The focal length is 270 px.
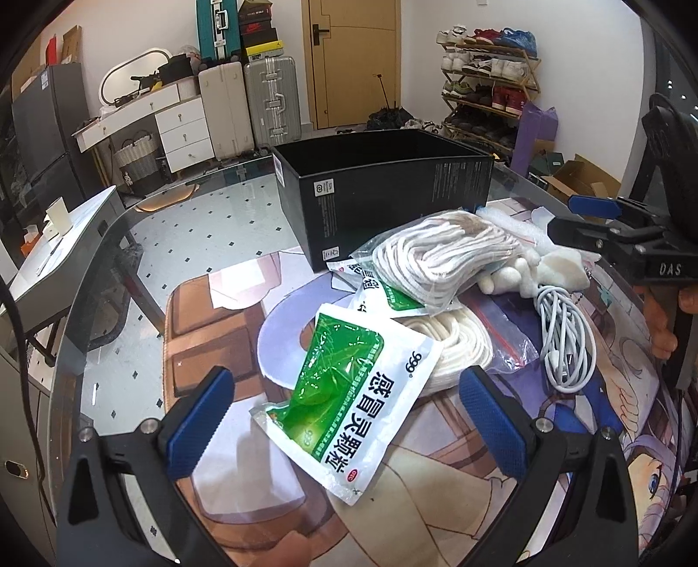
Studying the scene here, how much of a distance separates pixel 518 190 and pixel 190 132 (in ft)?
6.189

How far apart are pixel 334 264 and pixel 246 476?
0.498ft

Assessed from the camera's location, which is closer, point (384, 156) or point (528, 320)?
point (528, 320)

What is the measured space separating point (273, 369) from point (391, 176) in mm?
145

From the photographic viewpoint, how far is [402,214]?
0.196 metres

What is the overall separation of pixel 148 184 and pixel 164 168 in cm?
17.3

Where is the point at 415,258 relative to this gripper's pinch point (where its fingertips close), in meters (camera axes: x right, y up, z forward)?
(0.037, 0.051, 0.010)

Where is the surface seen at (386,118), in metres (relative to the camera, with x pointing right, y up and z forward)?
(0.343, 1.502, 1.988)

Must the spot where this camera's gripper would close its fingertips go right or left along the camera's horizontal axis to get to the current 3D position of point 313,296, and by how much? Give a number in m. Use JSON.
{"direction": "left", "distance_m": 0.024}

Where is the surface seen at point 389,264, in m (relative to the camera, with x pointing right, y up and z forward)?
(0.023, 0.014, 0.148)

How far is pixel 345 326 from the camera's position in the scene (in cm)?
12.7

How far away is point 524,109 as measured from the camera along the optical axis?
94.5 centimetres

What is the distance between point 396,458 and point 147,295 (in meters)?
0.473

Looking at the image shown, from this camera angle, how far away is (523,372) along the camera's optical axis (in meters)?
0.135

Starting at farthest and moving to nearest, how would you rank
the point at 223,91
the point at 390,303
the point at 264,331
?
the point at 223,91 → the point at 264,331 → the point at 390,303

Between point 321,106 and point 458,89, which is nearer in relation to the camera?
point 458,89

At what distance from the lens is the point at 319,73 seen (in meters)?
1.749

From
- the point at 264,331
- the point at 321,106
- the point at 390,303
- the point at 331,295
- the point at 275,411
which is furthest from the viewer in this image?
the point at 321,106

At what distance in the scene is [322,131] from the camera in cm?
205.6

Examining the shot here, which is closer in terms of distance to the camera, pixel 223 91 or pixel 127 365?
pixel 127 365

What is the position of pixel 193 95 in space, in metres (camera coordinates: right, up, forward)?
(-1.010, 1.277, 1.191)

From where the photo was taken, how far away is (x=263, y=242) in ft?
0.831

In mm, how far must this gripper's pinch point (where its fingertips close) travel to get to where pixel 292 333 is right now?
47

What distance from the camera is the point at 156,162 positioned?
1.390m

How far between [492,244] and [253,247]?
0.687ft

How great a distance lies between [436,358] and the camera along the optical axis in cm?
11.4

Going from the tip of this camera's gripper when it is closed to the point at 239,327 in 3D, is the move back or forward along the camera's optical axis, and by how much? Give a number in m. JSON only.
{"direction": "forward", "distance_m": 0.035}
